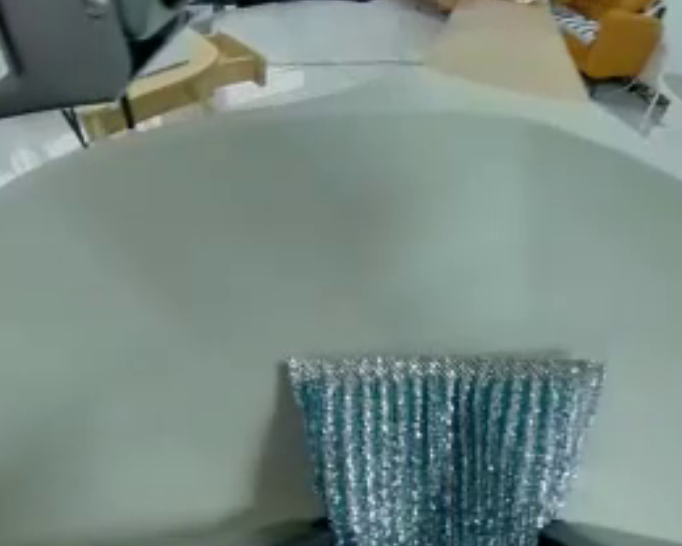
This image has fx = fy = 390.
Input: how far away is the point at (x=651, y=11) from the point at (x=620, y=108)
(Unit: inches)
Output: 27.8 in
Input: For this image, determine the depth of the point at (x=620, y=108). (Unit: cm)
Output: 193.5 cm
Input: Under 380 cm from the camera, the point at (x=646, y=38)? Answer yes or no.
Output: Yes
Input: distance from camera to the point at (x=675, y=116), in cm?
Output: 167.8 cm
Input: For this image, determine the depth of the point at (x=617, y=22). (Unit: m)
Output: 1.674 m
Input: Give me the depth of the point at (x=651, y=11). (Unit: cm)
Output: 176.6 cm
